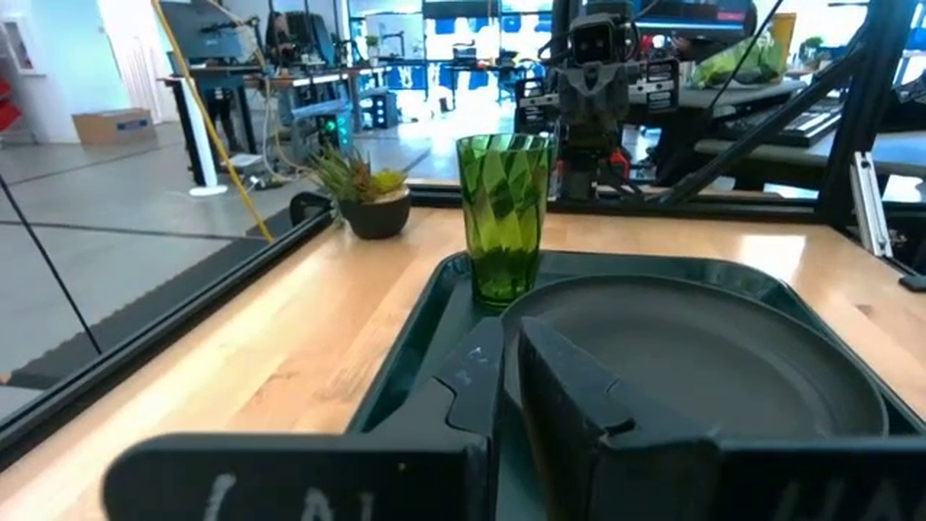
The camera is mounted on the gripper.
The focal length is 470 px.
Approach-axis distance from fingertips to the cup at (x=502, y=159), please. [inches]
12.6 inches

